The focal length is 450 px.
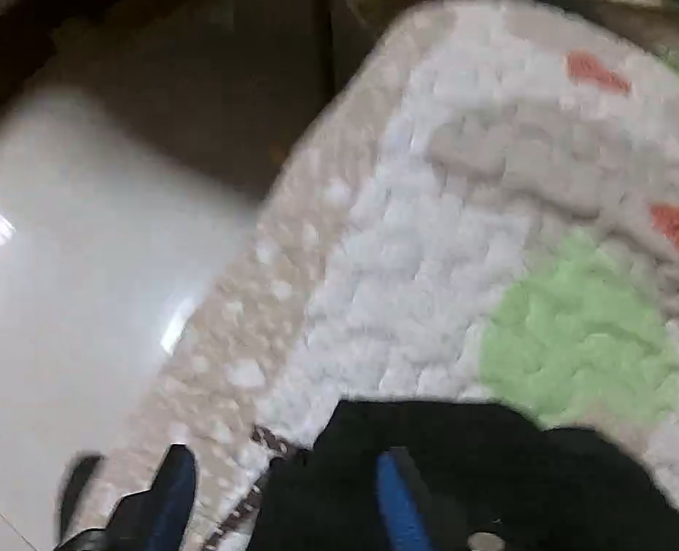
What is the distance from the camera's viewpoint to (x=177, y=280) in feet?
1.822

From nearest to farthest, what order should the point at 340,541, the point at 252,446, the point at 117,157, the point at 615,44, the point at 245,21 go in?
1. the point at 340,541
2. the point at 252,446
3. the point at 615,44
4. the point at 117,157
5. the point at 245,21

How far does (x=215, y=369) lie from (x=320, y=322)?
4.9 centimetres

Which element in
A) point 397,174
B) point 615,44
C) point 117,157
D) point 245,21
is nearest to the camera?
point 397,174

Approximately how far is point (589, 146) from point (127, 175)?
2.067 feet

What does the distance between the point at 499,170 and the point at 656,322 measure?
0.098 metres

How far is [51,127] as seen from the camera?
685 mm

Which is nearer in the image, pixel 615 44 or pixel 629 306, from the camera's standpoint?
pixel 629 306

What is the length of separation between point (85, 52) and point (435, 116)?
3.022 ft

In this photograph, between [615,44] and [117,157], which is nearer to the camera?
[615,44]

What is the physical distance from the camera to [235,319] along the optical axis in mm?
189

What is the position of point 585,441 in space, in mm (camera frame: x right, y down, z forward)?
(93, 57, 140)

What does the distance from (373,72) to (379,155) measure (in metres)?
0.078

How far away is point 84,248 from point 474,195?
1.885ft

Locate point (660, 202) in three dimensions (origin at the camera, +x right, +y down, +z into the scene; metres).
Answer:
(0.163, -0.043, 0.183)

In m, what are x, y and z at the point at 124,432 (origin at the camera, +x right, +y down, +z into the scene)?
(-0.107, 0.077, 0.195)

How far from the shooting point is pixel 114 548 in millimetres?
64

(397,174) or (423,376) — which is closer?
(423,376)

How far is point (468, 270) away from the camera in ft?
0.567

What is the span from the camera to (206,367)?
0.596 feet

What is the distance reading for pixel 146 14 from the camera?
822mm

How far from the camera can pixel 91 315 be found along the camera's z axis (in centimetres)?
53.3

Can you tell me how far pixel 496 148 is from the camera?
0.197m
